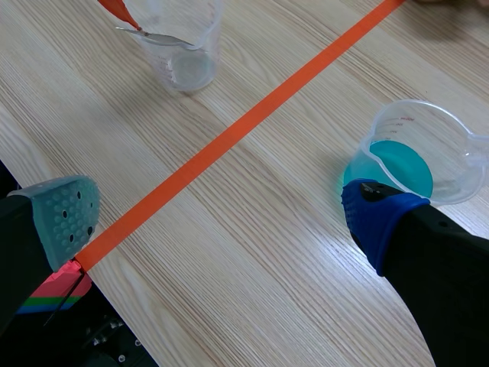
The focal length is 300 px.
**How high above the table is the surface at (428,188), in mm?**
34mm

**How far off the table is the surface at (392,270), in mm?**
208mm

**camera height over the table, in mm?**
301mm

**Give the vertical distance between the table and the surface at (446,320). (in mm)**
226mm

